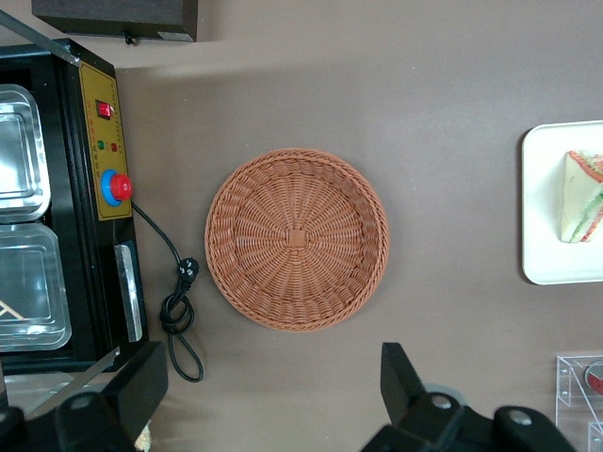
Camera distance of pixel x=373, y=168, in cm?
61.3
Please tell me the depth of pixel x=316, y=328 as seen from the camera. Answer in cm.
59.1
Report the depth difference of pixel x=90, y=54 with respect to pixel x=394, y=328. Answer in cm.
-10.7
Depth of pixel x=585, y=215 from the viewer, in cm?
58.9
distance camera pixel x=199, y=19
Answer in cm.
59.9
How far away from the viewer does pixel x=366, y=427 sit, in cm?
66.8
